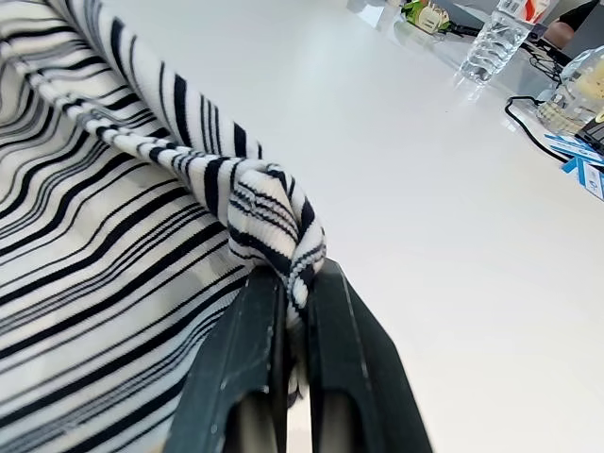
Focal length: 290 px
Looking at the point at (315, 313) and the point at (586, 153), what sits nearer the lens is the point at (315, 313).
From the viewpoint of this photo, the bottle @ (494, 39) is 19.1 inches away.
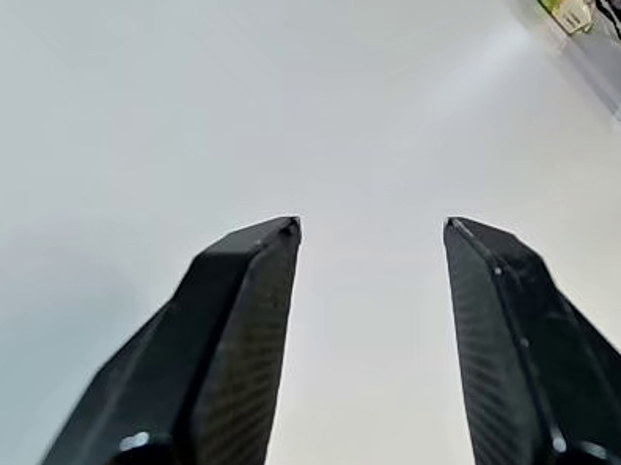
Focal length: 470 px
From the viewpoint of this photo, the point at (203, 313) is 2.6 inches away.
